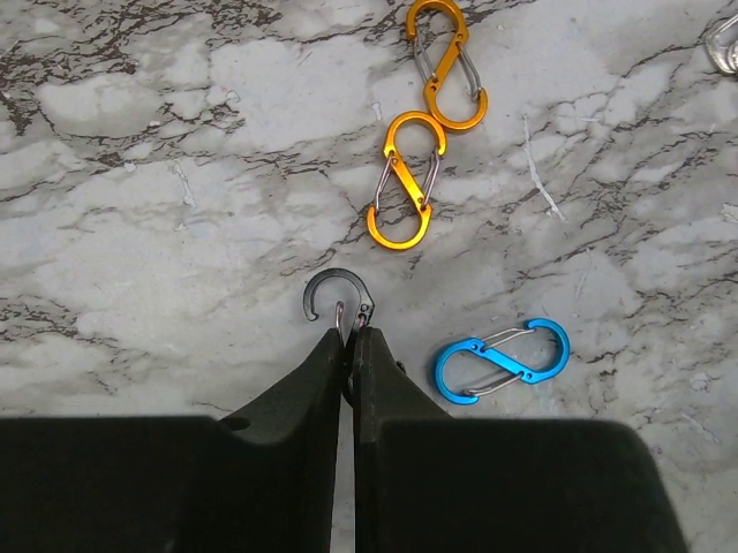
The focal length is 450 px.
farther object (the spot at column 81, row 461 | the spot at column 710, row 499) - the spot at column 710, row 499
distance camera to the spot at column 715, row 416 - 0.17 meters
the spot at column 431, row 181 depth (from camera) - 0.16 meters
the spot at column 210, row 293 distance from lens - 0.16 meters
the spot at column 546, row 262 distance from lens - 0.17 meters
the spot at column 245, row 232 depth estimate - 0.16 meters
the spot at column 245, row 232 distance from the spot at column 81, row 461 - 0.13 meters
